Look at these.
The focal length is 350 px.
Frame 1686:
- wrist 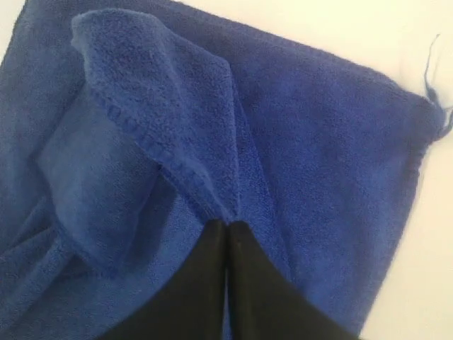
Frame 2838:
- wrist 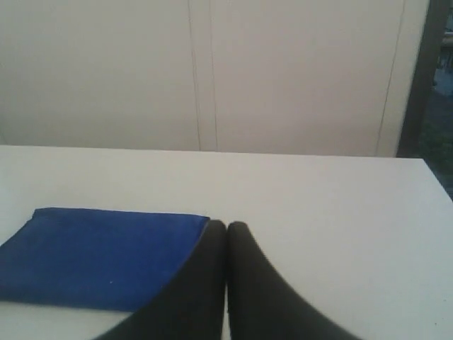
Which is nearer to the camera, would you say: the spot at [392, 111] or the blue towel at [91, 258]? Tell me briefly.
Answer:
The blue towel at [91, 258], it seems.
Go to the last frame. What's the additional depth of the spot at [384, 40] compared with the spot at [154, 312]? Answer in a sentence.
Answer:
The spot at [384, 40] sits 32.2 inches further back.
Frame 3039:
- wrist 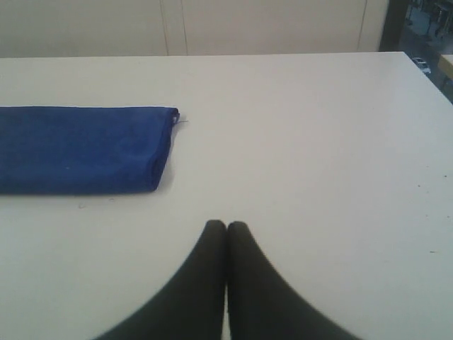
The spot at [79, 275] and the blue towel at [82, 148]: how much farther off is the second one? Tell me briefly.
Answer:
By about 4.6 inches.
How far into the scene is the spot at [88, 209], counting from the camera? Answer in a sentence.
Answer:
Its depth is about 14.3 inches.
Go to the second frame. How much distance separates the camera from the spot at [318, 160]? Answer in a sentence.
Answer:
The camera is 28.2 inches from the spot at [318, 160].
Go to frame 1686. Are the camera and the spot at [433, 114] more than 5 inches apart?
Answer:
Yes
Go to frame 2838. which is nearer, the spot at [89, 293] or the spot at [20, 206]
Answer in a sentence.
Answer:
The spot at [89, 293] is in front.
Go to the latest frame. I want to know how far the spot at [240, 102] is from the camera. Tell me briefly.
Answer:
Approximately 21.0 inches.
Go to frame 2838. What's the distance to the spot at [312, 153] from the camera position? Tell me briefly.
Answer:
Depth: 41.7 inches.
